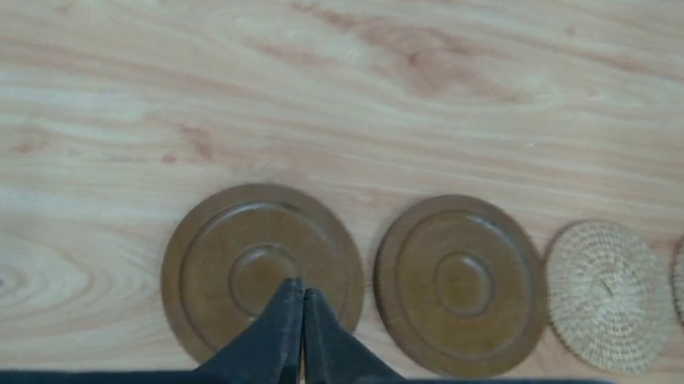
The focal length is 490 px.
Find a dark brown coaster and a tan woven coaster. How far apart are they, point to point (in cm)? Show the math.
Dark brown coaster: pixel (461, 277), depth ≈ 29.1 cm
Tan woven coaster: pixel (608, 281), depth ≈ 31.6 cm
Gap across the image ≈ 10.5 cm
Depth gap = 31.6 − 29.1 = 2.5 cm
Distance = √(gap across the image² + depth gap²) = √(10.5² + 2.5²) = 10.8 cm
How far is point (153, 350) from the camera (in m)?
0.249
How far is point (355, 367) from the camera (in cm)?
8.5
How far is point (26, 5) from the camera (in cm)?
28.1
